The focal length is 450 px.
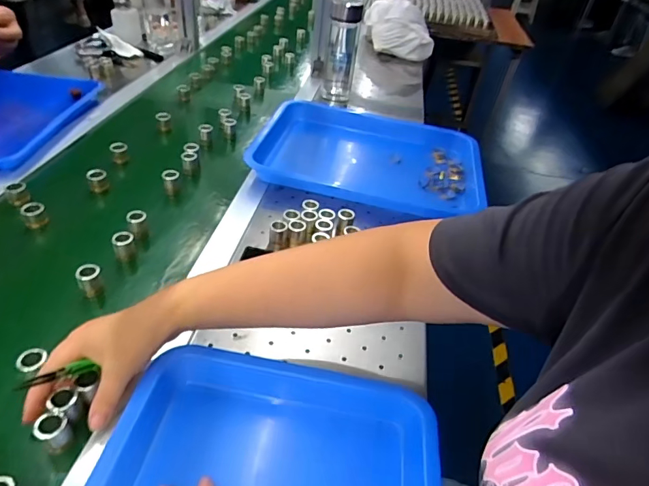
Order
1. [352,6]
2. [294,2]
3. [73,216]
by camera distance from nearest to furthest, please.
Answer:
[73,216] < [352,6] < [294,2]

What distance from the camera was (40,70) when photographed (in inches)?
40.05

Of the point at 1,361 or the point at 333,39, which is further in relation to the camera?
the point at 333,39

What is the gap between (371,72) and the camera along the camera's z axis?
1.354 metres

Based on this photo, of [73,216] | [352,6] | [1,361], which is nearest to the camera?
[1,361]

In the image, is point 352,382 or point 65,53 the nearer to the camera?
point 352,382

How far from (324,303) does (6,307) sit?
397 mm

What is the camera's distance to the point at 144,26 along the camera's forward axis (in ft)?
3.905

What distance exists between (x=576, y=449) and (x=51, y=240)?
0.620 metres

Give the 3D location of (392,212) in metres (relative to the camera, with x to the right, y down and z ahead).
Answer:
(0.102, -0.045, 0.678)

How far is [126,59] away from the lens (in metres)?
1.040

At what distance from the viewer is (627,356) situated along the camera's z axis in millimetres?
217

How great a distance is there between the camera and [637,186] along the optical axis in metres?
0.245

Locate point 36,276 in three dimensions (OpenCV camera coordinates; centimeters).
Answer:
(-36.4, 4.3, 56.4)

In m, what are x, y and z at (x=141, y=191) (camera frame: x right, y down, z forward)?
(-0.288, -0.081, 0.705)

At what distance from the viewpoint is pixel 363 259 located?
15.38 inches

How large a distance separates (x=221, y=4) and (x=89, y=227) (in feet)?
3.582

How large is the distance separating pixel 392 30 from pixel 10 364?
1218 mm

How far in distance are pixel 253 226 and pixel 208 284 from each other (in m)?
0.242

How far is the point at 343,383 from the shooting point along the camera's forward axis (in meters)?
0.406

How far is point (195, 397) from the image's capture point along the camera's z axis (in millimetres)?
408

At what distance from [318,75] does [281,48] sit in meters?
0.154

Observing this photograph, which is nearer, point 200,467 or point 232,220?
point 200,467
